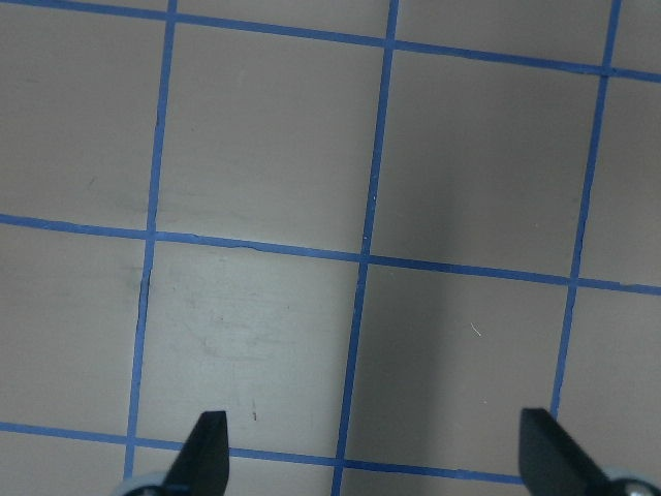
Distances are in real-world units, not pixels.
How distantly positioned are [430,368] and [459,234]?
0.516 ft

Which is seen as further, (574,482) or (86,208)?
(86,208)

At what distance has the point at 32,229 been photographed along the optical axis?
1.743 ft

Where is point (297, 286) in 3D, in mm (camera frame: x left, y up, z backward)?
(42, -45, -541)

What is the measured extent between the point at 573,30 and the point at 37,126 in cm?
60.3

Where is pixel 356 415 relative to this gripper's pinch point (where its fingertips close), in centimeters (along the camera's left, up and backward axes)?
(-1.3, -13.6, -39.0)

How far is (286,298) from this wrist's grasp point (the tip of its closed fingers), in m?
0.39

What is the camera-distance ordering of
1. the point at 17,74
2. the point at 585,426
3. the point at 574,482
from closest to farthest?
the point at 574,482, the point at 17,74, the point at 585,426

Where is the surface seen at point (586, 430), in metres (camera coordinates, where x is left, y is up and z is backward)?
(-0.293, -0.214, -0.557)

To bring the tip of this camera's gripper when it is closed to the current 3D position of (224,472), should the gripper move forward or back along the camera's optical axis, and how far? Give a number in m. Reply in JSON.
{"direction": "back", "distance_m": 0.019}

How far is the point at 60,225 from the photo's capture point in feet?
1.74

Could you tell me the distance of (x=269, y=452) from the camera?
1.806 ft

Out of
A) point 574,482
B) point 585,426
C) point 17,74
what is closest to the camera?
point 574,482

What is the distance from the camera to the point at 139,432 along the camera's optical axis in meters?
0.55

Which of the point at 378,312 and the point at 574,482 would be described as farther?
the point at 378,312

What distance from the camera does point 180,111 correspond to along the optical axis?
0.53 m

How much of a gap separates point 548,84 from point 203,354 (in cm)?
49.3

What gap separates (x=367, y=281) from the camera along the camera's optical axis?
0.54 metres

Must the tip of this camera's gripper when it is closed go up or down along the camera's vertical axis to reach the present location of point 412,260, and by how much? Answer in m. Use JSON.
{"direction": "up", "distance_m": 0.043}

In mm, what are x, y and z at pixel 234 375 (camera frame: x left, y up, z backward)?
(114, -147, -545)

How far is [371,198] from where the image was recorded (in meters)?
0.54

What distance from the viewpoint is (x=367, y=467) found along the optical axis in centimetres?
55.4

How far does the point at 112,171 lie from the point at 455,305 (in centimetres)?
41.4

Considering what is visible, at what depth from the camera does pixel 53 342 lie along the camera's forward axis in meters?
0.54

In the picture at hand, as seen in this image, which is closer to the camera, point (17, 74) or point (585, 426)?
point (17, 74)

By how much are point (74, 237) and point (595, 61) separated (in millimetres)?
614

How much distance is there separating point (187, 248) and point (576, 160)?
17.69 inches
